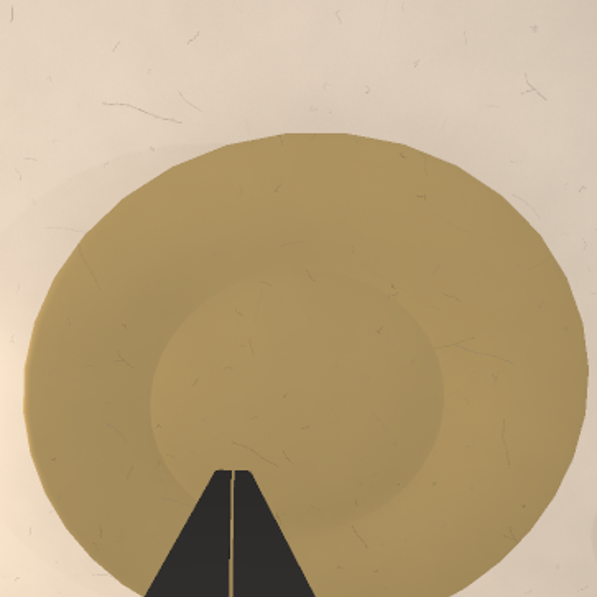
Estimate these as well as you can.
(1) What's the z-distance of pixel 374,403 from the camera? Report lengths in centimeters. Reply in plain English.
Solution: In camera coordinates, pixel 374,403 has a depth of 20.2 centimeters.
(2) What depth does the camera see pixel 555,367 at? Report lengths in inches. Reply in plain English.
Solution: In this image, the depth of pixel 555,367 is roughly 7.6 inches.
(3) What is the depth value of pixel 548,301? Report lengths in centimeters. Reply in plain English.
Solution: Pixel 548,301 appears at a camera distance of 18.4 centimeters.
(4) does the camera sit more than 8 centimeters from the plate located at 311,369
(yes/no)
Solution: yes
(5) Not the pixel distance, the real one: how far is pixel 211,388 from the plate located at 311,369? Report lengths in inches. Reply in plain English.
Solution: The 3D distance between pixel 211,388 and the plate located at 311,369 comes to 1.8 inches.
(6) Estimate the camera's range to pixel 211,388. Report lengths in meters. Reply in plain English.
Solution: The estimated depth of pixel 211,388 from the camera is 0.191 meters.
